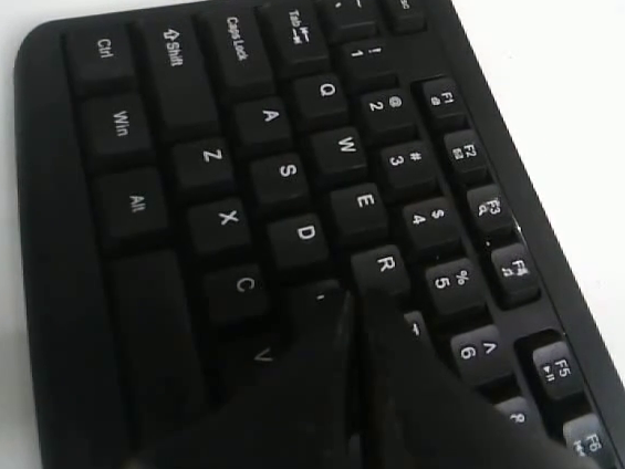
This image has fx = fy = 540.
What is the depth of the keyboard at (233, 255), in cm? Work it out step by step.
Physical size: about 14.6 cm
Edges: (23, 272), (552, 231)
Size in pixels = sqrt((552 - 23)^2 + (272 - 231)^2) = 531 px
Depth = focal length * physical size / size in pixels = 540 * 14.6 / 531 = 14.8 cm
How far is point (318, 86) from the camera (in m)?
0.165
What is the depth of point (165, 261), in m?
0.139
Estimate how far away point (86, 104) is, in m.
0.152
